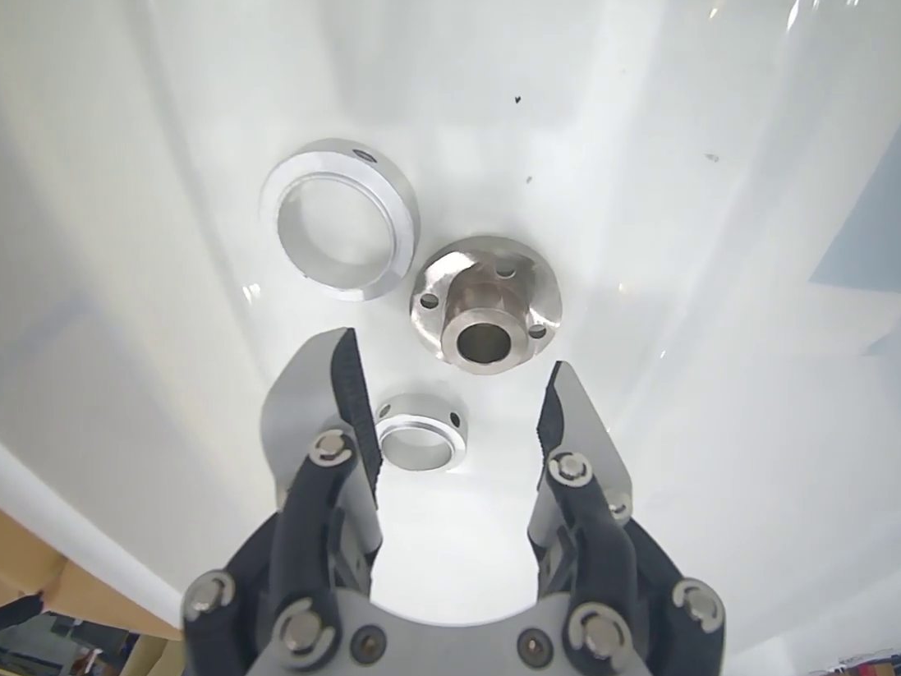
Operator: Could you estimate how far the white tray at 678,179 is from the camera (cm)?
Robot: Maybe 11.6 cm.
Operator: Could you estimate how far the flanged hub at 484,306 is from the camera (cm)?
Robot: Maybe 12.6 cm.
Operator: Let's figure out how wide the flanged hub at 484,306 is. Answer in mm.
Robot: roughly 56 mm
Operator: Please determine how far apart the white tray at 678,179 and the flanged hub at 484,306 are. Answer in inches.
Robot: About 2.7 in, straight-line.
